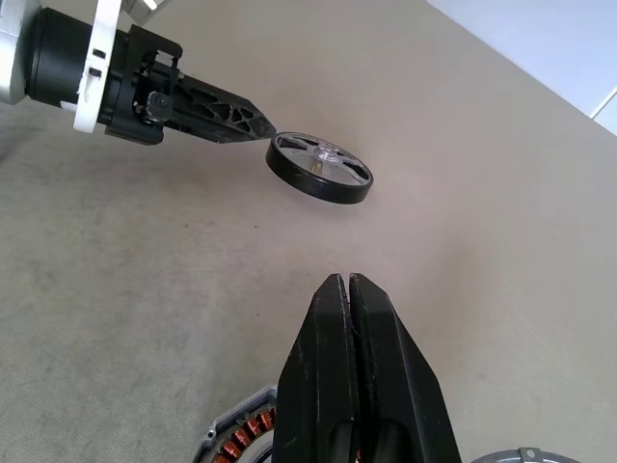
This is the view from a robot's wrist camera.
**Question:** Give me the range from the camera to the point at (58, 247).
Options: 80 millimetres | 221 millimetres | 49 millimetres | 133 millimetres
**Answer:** 221 millimetres

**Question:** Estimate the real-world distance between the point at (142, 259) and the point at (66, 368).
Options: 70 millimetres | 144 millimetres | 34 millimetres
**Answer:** 70 millimetres

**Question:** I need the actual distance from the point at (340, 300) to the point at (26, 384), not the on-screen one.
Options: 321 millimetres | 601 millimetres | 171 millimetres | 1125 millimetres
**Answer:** 171 millimetres

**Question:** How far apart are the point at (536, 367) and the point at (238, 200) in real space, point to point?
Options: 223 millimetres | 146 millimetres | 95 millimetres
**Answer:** 223 millimetres

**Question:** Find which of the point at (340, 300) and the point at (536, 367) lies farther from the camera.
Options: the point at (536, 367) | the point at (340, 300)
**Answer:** the point at (536, 367)

